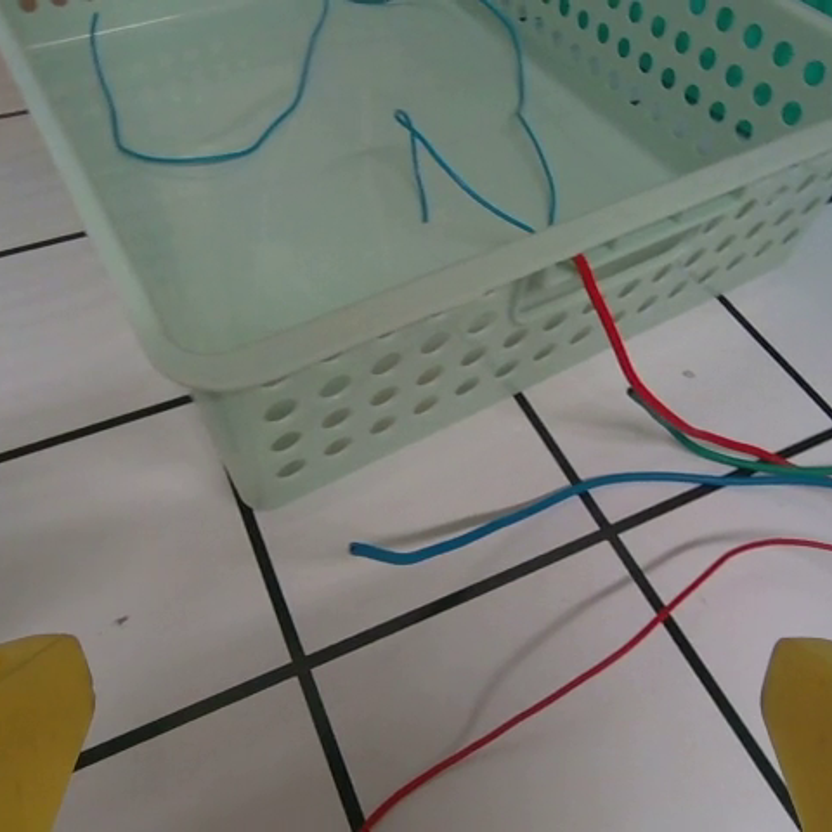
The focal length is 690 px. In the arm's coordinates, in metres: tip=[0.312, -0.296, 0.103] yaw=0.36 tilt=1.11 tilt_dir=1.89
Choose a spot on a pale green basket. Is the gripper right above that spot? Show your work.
Pale green basket: pixel (335, 328)
Going straight down, the gripper lands at: (400, 786)
Gap right in the picture ≈ -0.017 m
Gap up in the picture ≈ 0.073 m
Picture right, in the arm's axes = (cos(yaw), sin(yaw)) = (cos(0.36), sin(0.36)) = (0.936, 0.352)
Picture up, in the arm's axes = (-sin(yaw), cos(yaw)) = (-0.352, 0.936)
Move = gap right · picture right + gap up · picture up = -0.017 · (0.936, 0.352) + 0.073 · (-0.352, 0.936) = (-0.042, 0.062) m
Target = tip + move = (0.312, -0.296) + (-0.042, 0.062) = (0.270, -0.234) m
Length of the move = √((-0.042)² + 0.062²) = 0.075 m
Lined up (within 0.02 m)? 0.075 ≥ 0.02, so no
